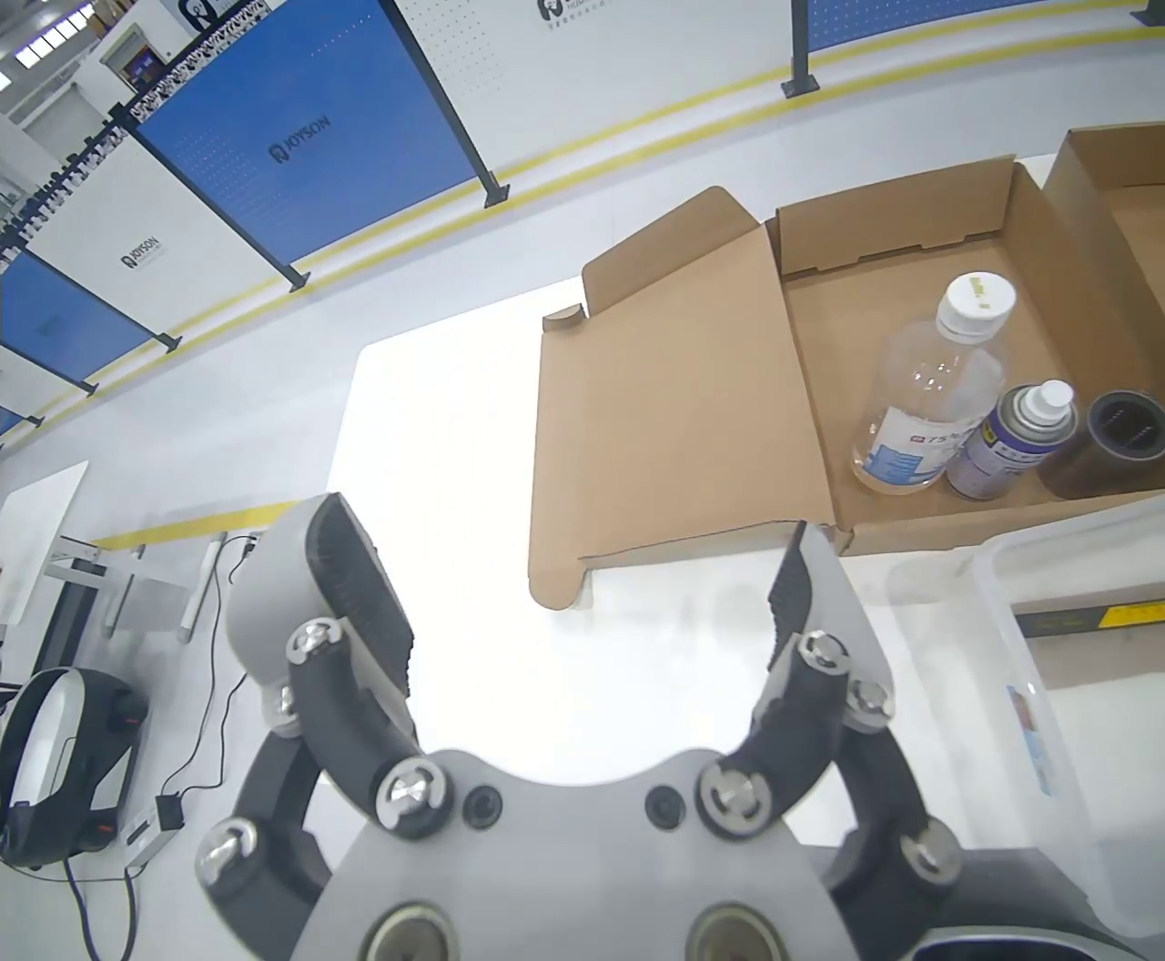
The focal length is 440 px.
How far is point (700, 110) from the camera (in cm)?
189.9
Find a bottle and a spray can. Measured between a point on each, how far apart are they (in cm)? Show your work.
Bottle: pixel (944, 371), depth ~ 22.4 cm
Spray can: pixel (1033, 419), depth ~ 23.5 cm
Offset across the image ~ 7.1 cm
Depth offset = 23.5 - 22.4 = 1.1 cm
Total distance = sqrt(offset across the image**2 + depth offset**2) = sqrt(7.1**2 + 1.1**2) = 7.2 cm
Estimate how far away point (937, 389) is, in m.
0.230
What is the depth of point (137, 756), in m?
1.543
